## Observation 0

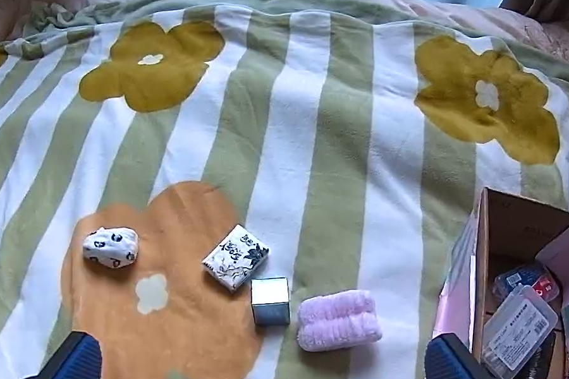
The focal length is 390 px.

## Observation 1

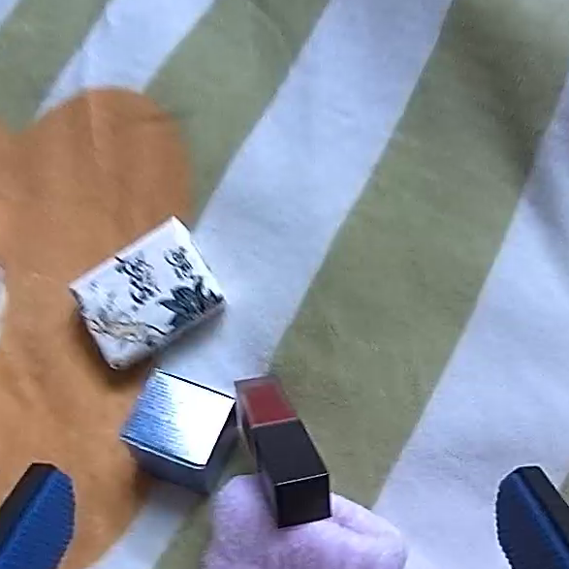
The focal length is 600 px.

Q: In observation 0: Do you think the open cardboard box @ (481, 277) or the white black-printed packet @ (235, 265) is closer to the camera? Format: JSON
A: {"estimate": "open cardboard box"}
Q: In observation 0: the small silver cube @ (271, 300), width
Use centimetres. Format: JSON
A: {"estimate_cm": 3.8}
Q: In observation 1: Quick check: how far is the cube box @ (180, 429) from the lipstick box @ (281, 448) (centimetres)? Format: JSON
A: {"estimate_cm": 4.5}
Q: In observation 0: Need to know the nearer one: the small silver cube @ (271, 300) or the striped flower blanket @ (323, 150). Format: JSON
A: {"estimate": "small silver cube"}
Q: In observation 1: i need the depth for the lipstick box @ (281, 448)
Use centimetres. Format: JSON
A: {"estimate_cm": 21.4}
